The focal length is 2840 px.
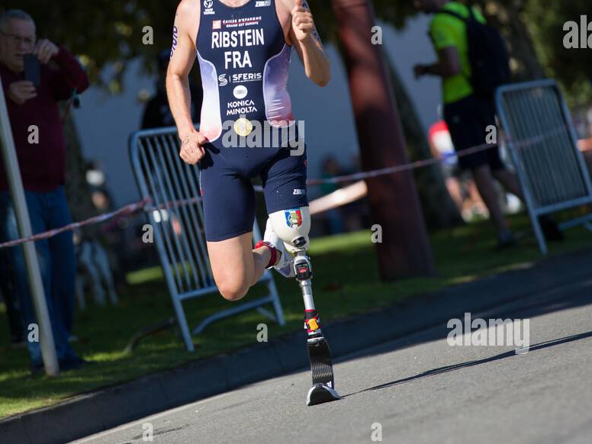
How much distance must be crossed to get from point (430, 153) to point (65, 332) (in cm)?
2371

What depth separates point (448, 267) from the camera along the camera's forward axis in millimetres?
24653

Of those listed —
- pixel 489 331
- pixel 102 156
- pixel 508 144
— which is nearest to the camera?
pixel 489 331

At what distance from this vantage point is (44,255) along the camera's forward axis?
59.6ft

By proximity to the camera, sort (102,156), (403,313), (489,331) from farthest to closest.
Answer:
1. (102,156)
2. (403,313)
3. (489,331)

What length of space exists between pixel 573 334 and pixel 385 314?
486 centimetres

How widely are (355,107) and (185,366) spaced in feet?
23.9

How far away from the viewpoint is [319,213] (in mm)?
69144

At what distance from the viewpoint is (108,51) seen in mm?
37751

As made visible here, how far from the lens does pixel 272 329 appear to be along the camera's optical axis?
19922 mm

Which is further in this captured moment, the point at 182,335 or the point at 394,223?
the point at 394,223

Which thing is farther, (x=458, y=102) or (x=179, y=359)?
(x=458, y=102)

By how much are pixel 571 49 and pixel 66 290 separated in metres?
54.5

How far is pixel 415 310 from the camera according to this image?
20448 millimetres

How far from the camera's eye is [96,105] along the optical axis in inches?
2986

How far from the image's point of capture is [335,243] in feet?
145

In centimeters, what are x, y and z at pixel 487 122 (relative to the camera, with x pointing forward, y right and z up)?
(2546, 172, 89)

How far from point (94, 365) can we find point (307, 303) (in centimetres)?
496

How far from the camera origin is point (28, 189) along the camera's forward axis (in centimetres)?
1840

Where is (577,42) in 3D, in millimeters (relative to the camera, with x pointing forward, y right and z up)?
(67704, 6722, 4284)

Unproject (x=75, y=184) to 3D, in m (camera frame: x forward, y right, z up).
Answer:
(33.91, -2.64, 0.45)

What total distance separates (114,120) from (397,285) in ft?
181

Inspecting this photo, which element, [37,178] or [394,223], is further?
[394,223]
